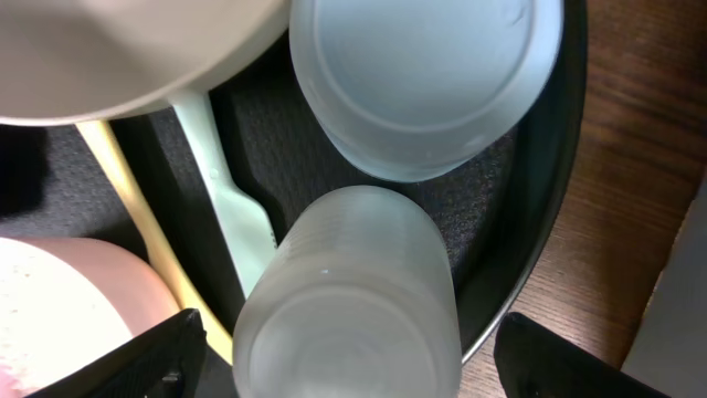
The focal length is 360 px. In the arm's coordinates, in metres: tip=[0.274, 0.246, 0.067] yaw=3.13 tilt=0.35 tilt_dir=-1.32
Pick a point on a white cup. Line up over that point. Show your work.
White cup: pixel (347, 332)
Going straight down, the gripper lands at: (349, 329)
Error right in the image ≈ 0.001 m
Error up in the image ≈ 0.006 m
Image right, in the arm's axes = (cos(yaw), sin(yaw)) = (cos(3.13), sin(3.13)) = (-1.000, 0.012)
Image up, in the arm's axes = (-sin(yaw), cos(yaw)) = (-0.012, -1.000)
Move = error right × image right + error up × image up = 0.001 × (-1.000, 0.012) + 0.006 × (-0.012, -1.000) = (-0.001, -0.006) m
New position = tip + move = (0.274, 0.246) + (-0.001, -0.006) = (0.273, 0.240) m
Length of the move = √((-0.001)² + (-0.006)²) = 0.006 m
Lined up before moving (within 0.02 m)? 0.006 < 0.02, so yes
